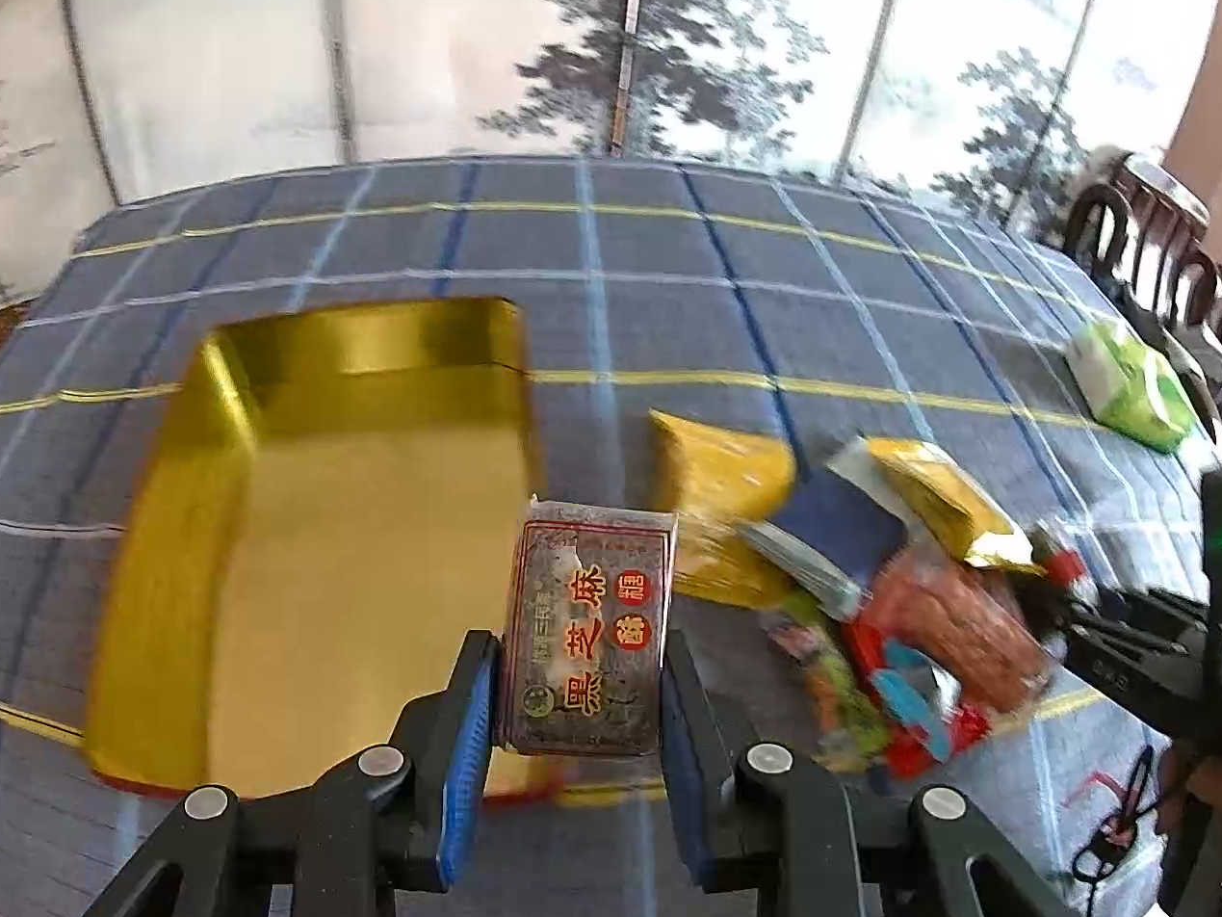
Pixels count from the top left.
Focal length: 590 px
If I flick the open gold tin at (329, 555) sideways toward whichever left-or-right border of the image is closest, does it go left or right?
Left.

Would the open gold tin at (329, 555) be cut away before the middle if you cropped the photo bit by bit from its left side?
Yes.

